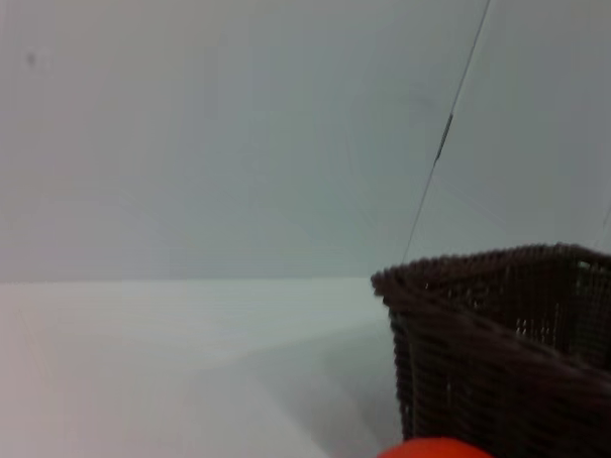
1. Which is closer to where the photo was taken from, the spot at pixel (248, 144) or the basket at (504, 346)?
The basket at (504, 346)
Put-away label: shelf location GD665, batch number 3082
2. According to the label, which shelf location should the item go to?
GD665
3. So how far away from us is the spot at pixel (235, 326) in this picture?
483 mm
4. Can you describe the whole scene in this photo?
A dark brown woven basket stands on a plain white surface at the lower right, in front of a pale grey-blue wall or panel. A thin dark line runs up the panel above the basket. Part of a bright orange-red rounded object shows at the bottom edge.
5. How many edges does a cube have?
A cube has 12 edges.
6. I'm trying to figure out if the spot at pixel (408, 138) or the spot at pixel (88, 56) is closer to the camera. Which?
The spot at pixel (88, 56)
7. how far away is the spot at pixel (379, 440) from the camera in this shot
410 mm
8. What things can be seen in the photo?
A dark woven basket, part of an orange-red object, a white surface and a pale wall or panel
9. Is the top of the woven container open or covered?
The top of the woven container is open.
